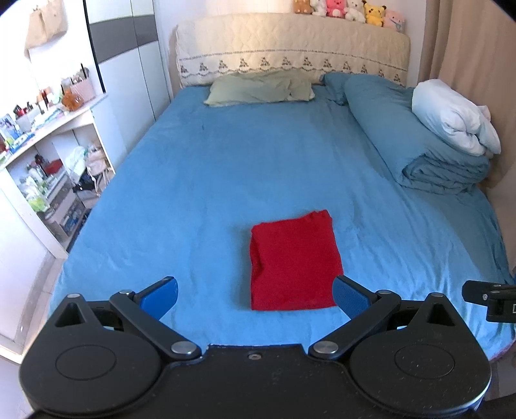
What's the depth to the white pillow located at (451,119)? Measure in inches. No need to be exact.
From the lens, the white pillow located at (451,119) is about 25 in away.
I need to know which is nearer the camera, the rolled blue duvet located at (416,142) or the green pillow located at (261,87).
Between the rolled blue duvet located at (416,142) and the green pillow located at (261,87), the one more in the foreground is the rolled blue duvet.
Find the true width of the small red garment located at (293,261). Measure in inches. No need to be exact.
The span of the small red garment located at (293,261) from edge to edge is 9 in.
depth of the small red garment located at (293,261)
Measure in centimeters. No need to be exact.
Looking through the camera, the small red garment located at (293,261) is about 59 cm away.
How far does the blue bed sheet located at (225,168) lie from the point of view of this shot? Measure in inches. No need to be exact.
The blue bed sheet located at (225,168) has a depth from the camera of 35 in.
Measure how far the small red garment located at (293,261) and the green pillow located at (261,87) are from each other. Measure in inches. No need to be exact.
The small red garment located at (293,261) and the green pillow located at (261,87) are 46 in apart.
